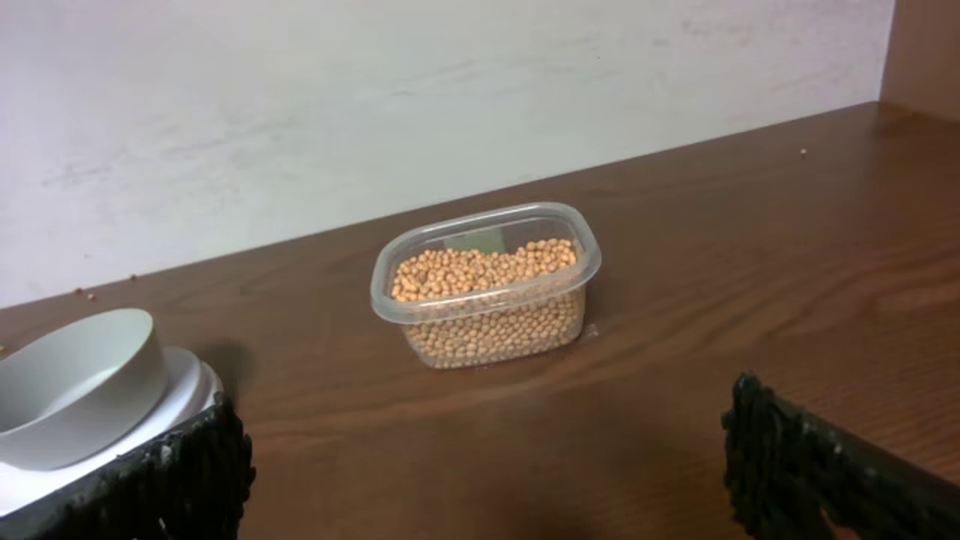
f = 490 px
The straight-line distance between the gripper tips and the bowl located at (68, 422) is thirty centimetres.
